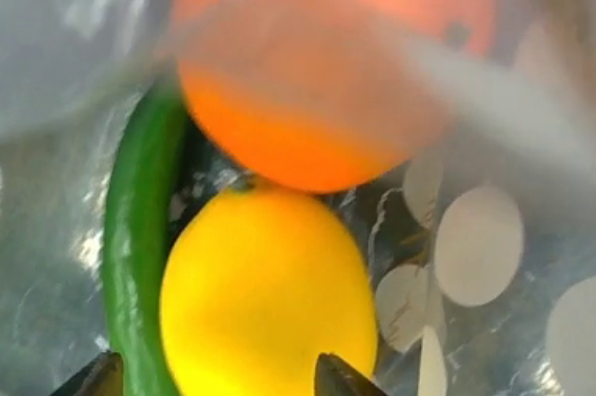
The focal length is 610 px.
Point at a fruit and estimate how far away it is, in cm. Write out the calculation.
Location: (266, 292)
Edges: (161, 318), (375, 318)
Apparent size = 375 − 161 = 214 px
Physical size ≈ 6.5 cm
Distance = focal length × physical size / apparent size = 610 × 6.5 / 214 = 18.5 cm
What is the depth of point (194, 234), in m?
0.188
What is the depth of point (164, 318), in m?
0.194
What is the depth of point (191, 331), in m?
0.183
